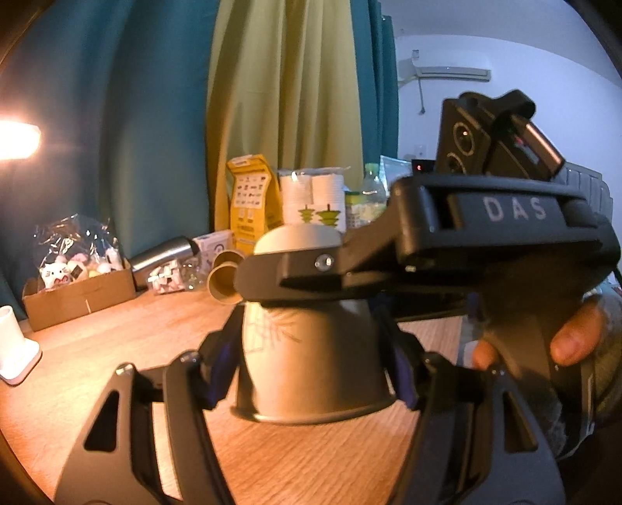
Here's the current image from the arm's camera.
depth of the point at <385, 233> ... 5.4 cm
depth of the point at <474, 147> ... 8.8 cm
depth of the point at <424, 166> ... 177.6 cm
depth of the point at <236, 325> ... 9.3 cm
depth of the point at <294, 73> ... 63.0 cm
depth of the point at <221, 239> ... 58.1 cm
